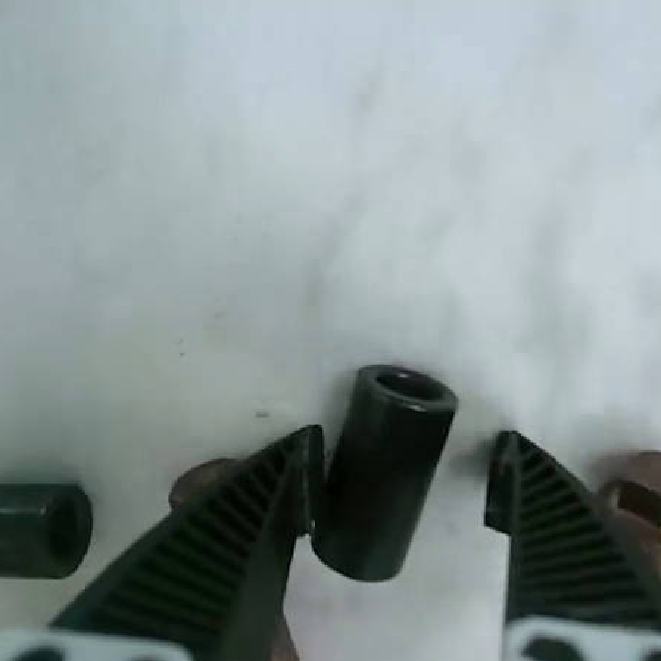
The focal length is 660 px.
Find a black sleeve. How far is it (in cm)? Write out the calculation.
Location: (384, 471)
Opposite edges: (346, 575), (414, 371)
Apparent size = √((414 - 346)² + (575 - 371)²) = 215 px
True size ≈ 4.2 cm
Depth = focal length · true size / apparent size = 660 · 4.2 / 215 = 12.9 cm
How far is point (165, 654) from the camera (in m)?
0.075
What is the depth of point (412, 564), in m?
0.144
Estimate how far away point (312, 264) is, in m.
0.130
